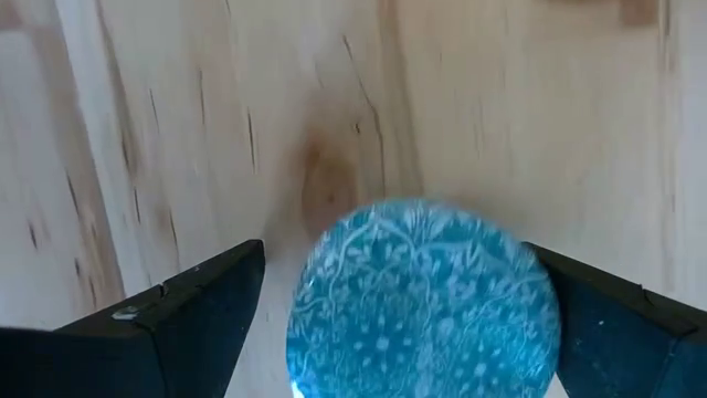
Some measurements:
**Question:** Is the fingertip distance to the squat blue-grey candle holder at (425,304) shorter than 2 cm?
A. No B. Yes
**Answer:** A. No

